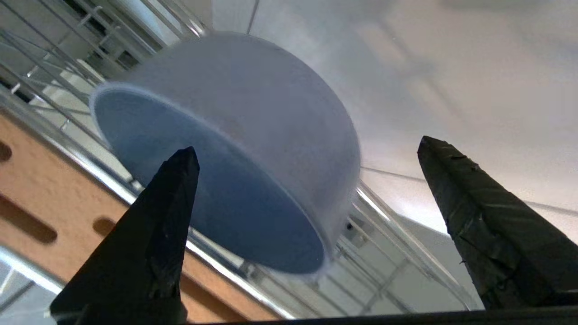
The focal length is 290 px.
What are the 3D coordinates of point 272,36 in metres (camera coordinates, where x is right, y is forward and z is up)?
(-0.020, 0.354, 0.157)

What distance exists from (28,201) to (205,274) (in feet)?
0.307

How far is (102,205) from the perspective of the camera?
15.2 cm

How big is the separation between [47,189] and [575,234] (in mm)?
380

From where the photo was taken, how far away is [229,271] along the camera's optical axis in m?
0.161

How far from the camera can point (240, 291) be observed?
0.532ft

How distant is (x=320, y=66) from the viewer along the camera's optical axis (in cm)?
32.4

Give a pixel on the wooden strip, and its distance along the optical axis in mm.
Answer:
[40, 198], 144 mm

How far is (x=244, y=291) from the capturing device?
0.534 ft

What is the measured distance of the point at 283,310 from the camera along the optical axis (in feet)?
0.559

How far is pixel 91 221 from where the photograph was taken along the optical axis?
150 mm

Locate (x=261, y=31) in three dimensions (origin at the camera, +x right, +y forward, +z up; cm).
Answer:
(-3.3, 36.3, 16.7)

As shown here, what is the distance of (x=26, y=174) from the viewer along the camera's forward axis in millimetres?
144
